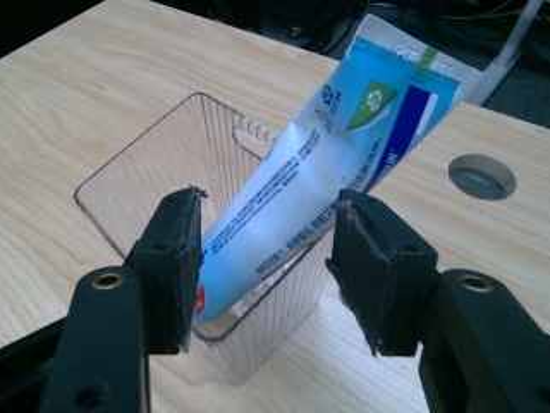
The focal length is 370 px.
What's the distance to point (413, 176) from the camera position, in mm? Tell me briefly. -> It's 319 mm away.
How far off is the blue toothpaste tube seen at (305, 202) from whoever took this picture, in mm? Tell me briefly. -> Roughly 142 mm.
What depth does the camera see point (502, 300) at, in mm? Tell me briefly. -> Close to 68 mm.
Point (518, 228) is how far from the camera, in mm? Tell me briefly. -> Looks like 289 mm.
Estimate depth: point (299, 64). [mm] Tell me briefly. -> Roughly 418 mm.
